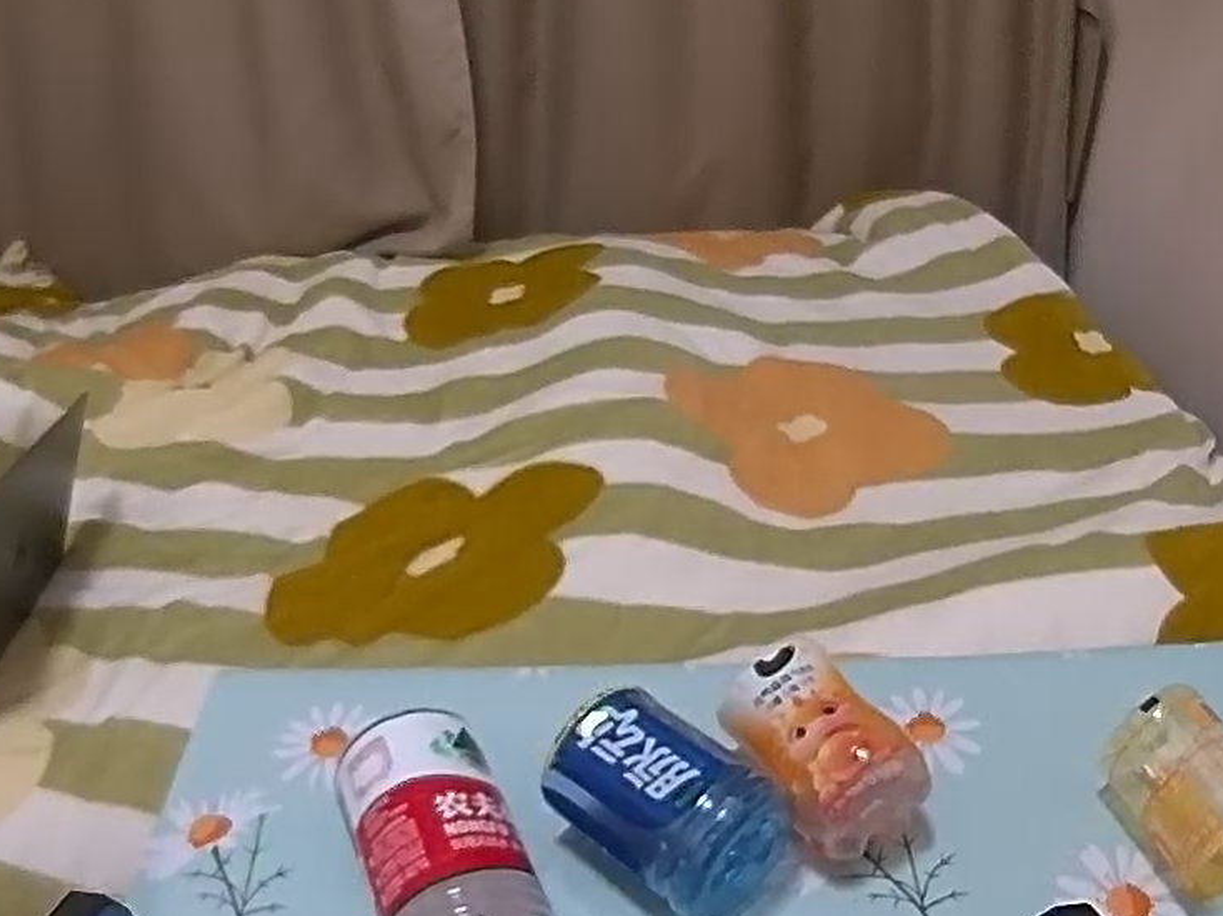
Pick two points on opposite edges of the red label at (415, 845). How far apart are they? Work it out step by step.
Physical size ≈ 5.8 cm
Opposite edges: (364, 866), (505, 810)
Size in the image = √((505 − 364)² + (866 − 810)²) = 152 px
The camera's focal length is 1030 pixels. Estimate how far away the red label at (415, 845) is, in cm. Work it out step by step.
Depth = focal length × physical size ÷ size in the image = 1030 × 5.8 ÷ 152 = 39.3 cm
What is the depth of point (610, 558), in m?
0.844
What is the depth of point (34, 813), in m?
0.706
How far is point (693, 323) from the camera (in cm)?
117.6
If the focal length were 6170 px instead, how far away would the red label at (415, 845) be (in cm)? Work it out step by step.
Depth = focal length × physical size ÷ size in the image = 6170 × 5.8 ÷ 152 = 235.4 cm
